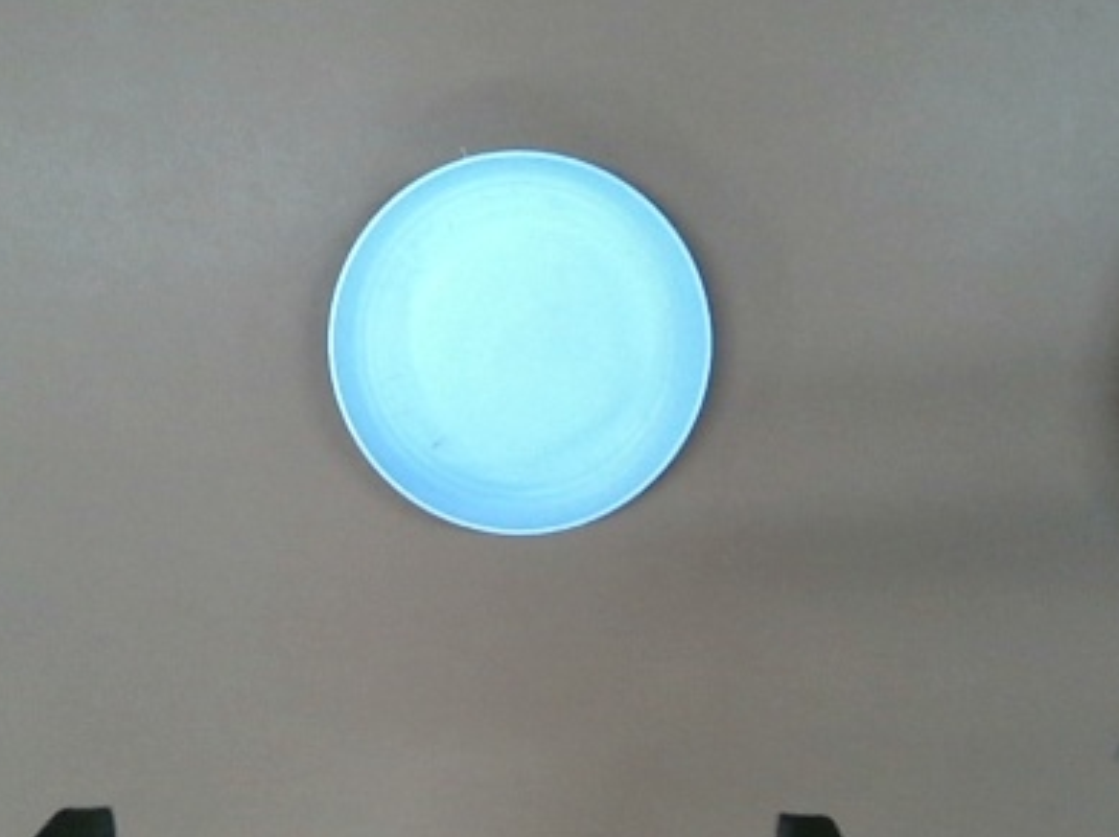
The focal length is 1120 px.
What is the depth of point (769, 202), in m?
0.59
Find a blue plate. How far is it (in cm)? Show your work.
Pixel: (522, 314)
Opposite edges: (329, 343), (709, 343)
Apparent size = 709 - 329 = 380 px
Physical size ≈ 19.8 cm
Depth = focal length × physical size / apparent size = 1120 × 19.8 / 380 = 58.4 cm
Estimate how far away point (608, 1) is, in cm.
57.2
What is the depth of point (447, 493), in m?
0.60
